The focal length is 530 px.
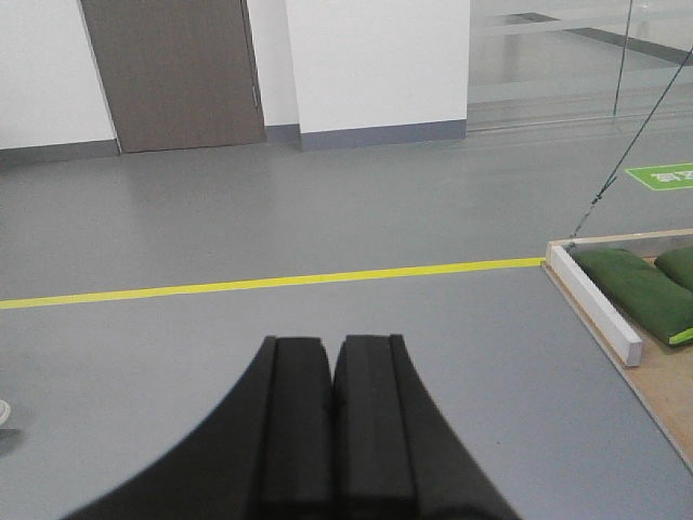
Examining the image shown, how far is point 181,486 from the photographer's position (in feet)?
0.254

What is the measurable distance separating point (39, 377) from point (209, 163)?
1.715 meters

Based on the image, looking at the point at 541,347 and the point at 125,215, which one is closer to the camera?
the point at 541,347

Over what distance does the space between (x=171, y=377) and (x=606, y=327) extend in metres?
1.121

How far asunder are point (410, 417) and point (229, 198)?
2.443m

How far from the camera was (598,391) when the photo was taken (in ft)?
4.066

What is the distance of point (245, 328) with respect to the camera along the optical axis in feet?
5.143

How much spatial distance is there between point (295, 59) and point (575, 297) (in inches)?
75.88

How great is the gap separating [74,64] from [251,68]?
975mm

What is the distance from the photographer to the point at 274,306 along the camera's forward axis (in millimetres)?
1656

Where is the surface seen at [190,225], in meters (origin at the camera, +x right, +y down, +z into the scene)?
(-0.599, -0.044, 2.251)

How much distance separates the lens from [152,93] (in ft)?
10.153

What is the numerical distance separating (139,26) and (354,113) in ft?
4.145

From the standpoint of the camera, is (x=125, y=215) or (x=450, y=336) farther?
(x=125, y=215)

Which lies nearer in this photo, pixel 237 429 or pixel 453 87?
pixel 237 429

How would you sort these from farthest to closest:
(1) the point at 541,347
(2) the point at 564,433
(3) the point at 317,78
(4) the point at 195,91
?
(4) the point at 195,91 > (3) the point at 317,78 > (1) the point at 541,347 > (2) the point at 564,433

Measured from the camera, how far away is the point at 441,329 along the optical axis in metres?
1.488

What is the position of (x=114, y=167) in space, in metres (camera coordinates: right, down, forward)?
(-1.225, -0.387, 3.020)

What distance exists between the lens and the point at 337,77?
287.2cm

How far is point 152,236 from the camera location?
7.156ft

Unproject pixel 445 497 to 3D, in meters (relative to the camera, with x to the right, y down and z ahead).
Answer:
(0.017, 0.038, 0.079)

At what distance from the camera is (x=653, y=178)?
2310 mm

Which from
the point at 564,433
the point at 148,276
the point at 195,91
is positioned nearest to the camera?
the point at 564,433
